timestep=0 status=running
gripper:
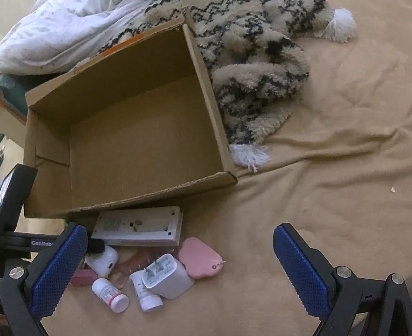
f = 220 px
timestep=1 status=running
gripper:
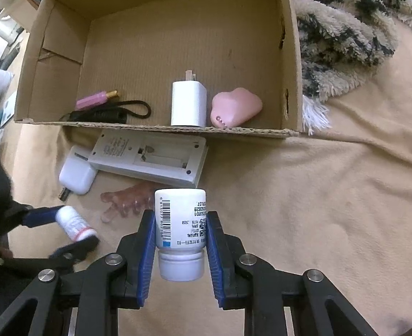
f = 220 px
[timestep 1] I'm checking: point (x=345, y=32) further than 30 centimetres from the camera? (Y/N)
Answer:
N
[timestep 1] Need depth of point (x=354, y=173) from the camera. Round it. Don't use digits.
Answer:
eighteen centimetres
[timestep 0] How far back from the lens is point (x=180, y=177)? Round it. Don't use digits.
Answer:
thirty centimetres
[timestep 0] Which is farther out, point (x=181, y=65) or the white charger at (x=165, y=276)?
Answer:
point (x=181, y=65)
